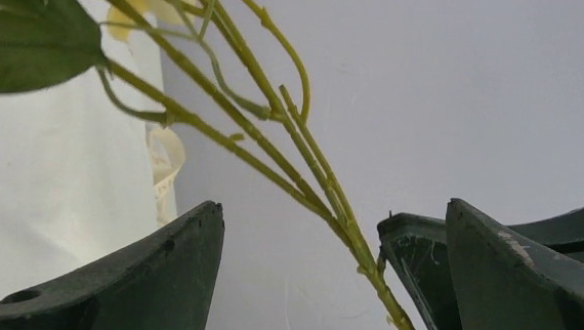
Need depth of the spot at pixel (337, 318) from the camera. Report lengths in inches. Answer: Around 27.8 in.
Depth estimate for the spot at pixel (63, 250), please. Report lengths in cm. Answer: Looks like 30.9 cm.
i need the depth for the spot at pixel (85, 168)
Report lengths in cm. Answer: I'd estimate 34.7 cm.
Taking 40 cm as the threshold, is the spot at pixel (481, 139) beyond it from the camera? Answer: yes
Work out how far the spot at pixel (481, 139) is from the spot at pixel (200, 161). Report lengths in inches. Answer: About 18.3 in, straight-line.
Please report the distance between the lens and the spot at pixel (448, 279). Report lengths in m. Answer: About 0.177 m.
